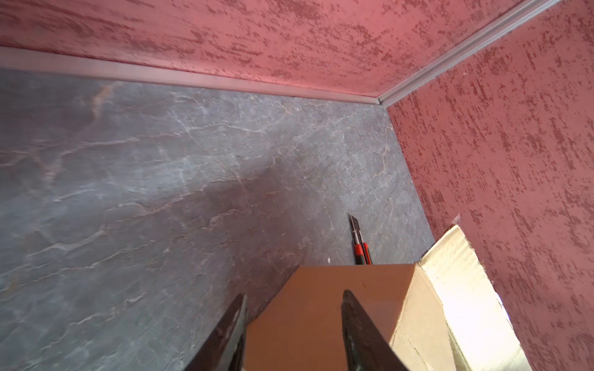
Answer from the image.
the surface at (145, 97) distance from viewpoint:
24 centimeters
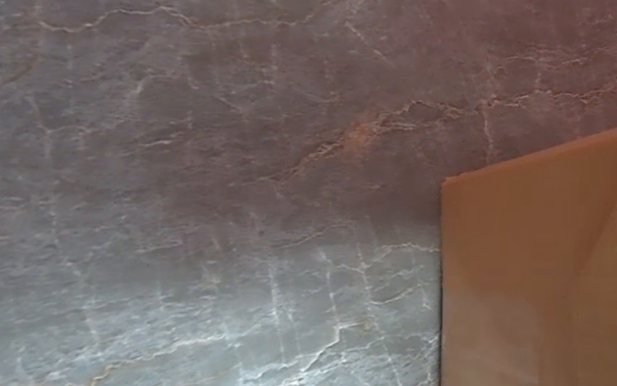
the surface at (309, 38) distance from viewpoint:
21 centimeters
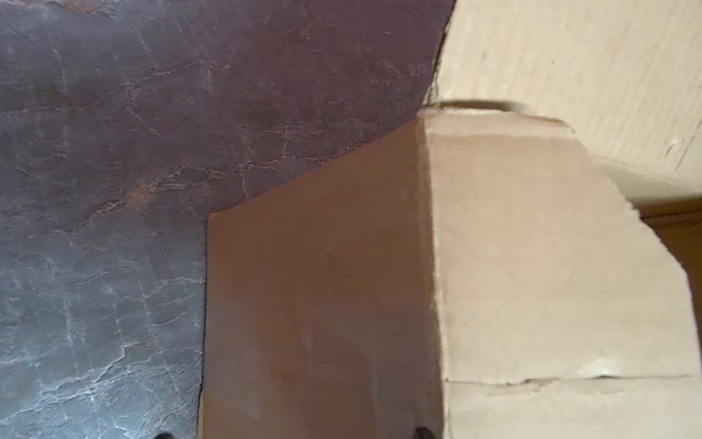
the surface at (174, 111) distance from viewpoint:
23 centimeters
